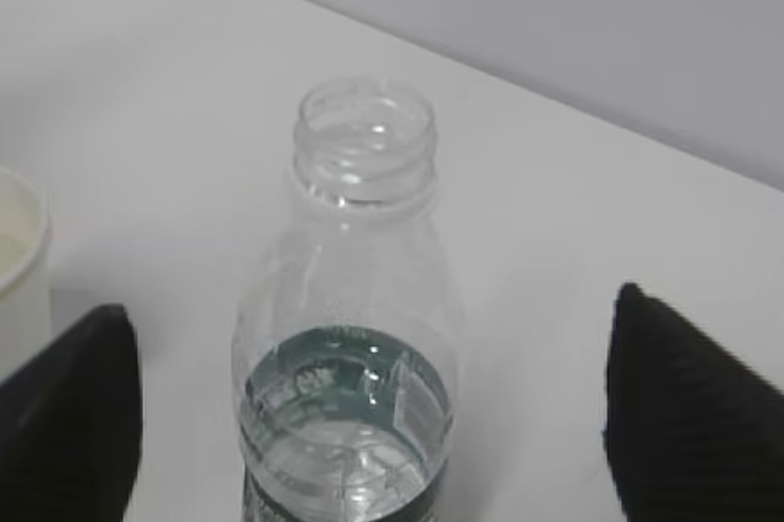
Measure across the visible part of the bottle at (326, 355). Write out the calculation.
True size ~ 5.7 cm
Endpoints: (232, 351), (455, 362)
Size in pixels = sqrt((455 - 232)**2 + (362 - 351)**2) = 223 px
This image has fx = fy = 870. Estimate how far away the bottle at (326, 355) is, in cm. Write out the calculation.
Distance from the camera = focal length * true size / size in pixels = 870 * 5.7 / 223 = 22.2 cm
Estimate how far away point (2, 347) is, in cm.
27.0
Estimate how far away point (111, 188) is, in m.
0.43
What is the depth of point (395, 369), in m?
0.21
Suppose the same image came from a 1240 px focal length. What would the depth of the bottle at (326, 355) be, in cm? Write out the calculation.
Distance from the camera = focal length * true size / size in pixels = 1240 * 5.7 / 223 = 31.7 cm
